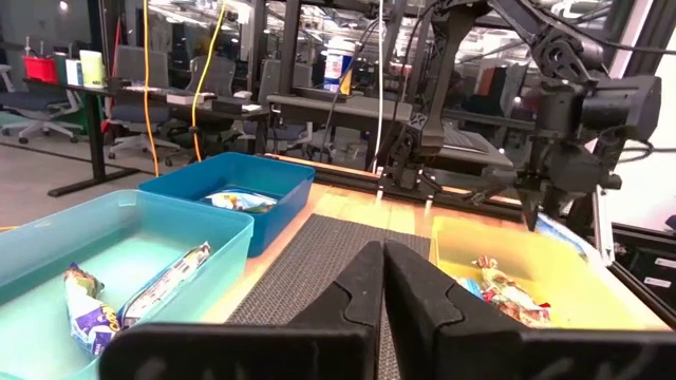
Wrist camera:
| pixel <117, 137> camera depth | 12.4 ft. |
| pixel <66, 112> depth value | 12.0 ft. |
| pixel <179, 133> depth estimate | 12.1 ft. |
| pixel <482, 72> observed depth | 11.3 ft. |
